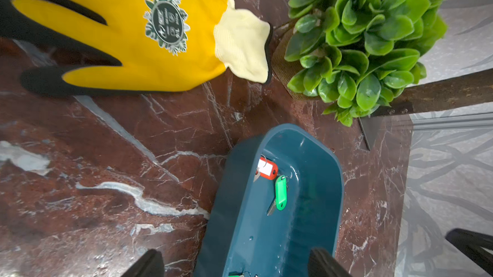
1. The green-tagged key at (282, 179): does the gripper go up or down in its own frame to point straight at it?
Down.
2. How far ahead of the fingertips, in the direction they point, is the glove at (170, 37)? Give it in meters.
Approx. 0.118 meters.
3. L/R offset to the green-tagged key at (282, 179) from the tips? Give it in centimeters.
6.4 centimeters to the right.
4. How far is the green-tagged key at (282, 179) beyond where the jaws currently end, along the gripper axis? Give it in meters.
Approx. 0.151 meters.
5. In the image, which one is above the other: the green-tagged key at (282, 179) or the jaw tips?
The green-tagged key at (282, 179).
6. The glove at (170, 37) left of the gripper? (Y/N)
Y.
